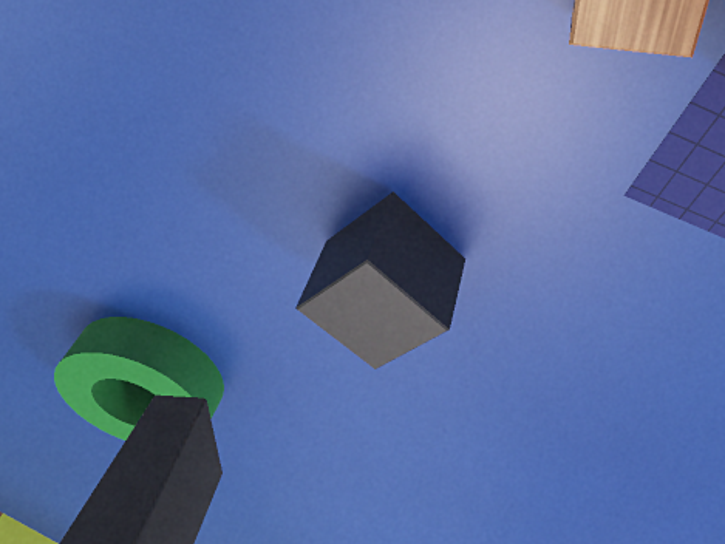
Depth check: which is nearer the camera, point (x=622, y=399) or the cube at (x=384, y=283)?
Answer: the cube at (x=384, y=283)
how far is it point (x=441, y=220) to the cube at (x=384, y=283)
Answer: 3.4 cm
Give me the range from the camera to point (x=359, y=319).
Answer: 20.4 cm
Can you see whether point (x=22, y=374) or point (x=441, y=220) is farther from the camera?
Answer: point (x=22, y=374)
